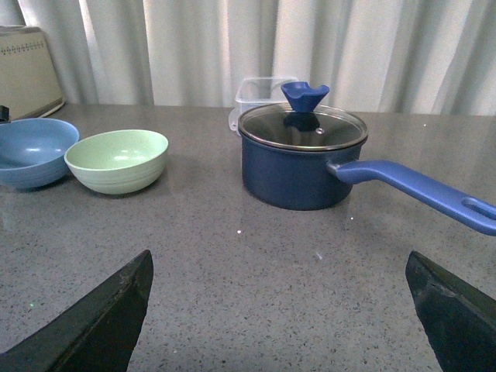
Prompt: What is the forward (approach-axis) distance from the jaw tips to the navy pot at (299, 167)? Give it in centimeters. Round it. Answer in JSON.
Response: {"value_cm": 24}

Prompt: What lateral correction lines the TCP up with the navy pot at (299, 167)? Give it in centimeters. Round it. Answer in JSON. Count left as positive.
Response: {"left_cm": -5}

